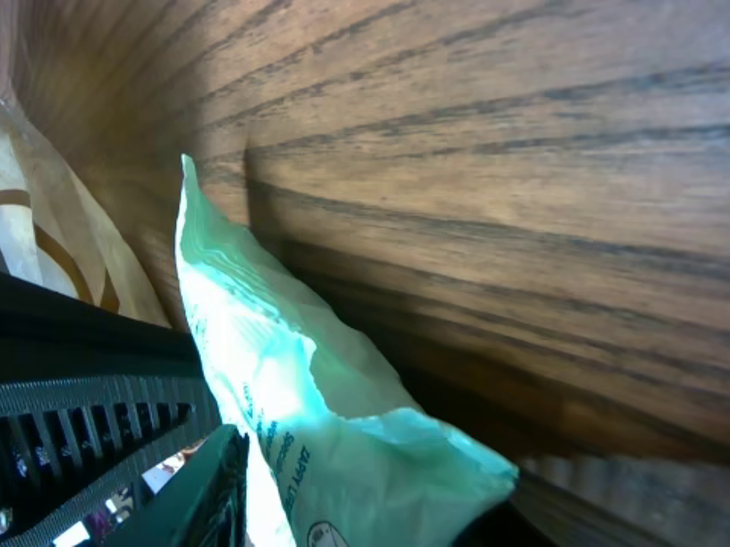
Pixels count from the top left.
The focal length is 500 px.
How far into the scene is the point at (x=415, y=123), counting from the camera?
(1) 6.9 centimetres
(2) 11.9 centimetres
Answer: 1
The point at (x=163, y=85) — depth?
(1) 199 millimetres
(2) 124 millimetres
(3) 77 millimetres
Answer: 2
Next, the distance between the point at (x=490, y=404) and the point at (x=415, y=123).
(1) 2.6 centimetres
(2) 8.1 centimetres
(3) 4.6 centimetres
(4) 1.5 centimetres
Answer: 3
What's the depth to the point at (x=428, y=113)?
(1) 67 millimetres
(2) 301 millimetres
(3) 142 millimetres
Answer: 1
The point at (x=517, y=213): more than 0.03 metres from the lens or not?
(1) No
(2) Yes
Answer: 2
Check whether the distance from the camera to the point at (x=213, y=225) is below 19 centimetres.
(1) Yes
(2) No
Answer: 1
